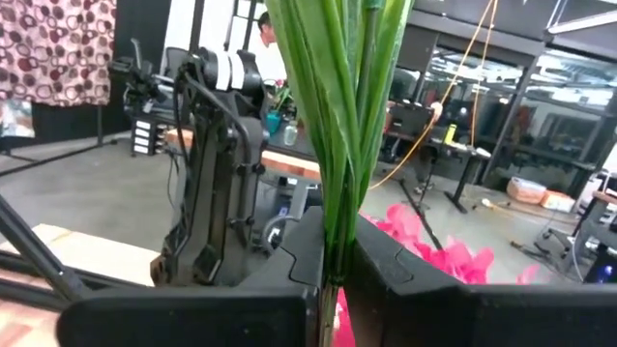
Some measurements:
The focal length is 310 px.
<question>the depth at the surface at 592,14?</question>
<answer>383 cm</answer>
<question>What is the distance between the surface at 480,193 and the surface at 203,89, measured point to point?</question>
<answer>525 cm</answer>
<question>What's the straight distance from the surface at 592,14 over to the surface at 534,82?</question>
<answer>99 cm</answer>
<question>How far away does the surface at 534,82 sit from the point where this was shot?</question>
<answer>458 cm</answer>
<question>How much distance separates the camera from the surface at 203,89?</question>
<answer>33 cm</answer>
